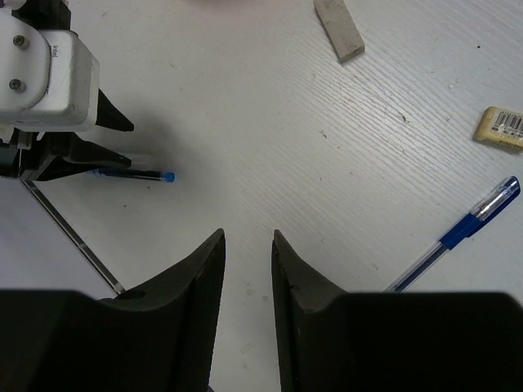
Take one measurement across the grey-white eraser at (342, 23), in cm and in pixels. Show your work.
Actual size ~ 2.1 cm
Edge pixels: (326, 32), (352, 19)
Size in pixels = sqrt((352 - 326)**2 + (32 - 19)**2) = 29 px
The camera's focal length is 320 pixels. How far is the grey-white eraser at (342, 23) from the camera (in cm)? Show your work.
Depth = focal length * actual size / size in pixels = 320 * 2.1 / 29 = 23.2 cm
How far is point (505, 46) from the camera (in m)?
0.223
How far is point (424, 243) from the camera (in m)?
0.243
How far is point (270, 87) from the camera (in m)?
0.277
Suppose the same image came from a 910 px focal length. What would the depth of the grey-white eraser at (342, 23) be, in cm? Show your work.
Depth = focal length * actual size / size in pixels = 910 * 2.1 / 29 = 65.9 cm
